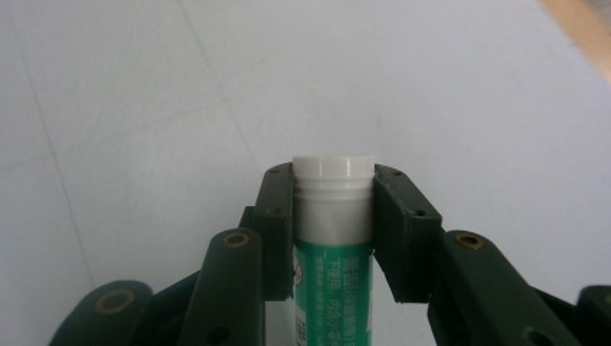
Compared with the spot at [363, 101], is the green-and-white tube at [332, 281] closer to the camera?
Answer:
yes
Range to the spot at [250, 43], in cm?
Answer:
It's 20.3 centimeters away.
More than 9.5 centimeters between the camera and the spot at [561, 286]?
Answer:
yes
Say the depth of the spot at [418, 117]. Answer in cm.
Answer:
It's about 21.2 centimeters away.
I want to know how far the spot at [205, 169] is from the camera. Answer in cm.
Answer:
About 17.1 centimeters from the camera.
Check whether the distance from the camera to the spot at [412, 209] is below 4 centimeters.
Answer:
no
